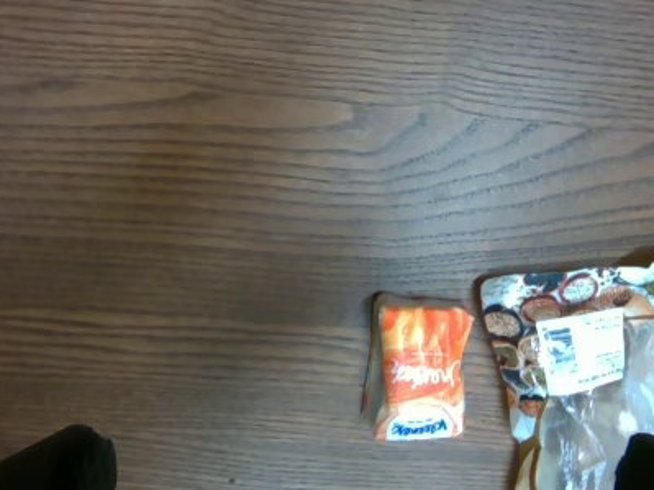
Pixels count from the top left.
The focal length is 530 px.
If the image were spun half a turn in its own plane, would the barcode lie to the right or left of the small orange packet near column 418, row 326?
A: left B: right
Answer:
A
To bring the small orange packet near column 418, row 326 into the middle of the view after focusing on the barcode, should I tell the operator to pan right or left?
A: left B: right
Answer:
A
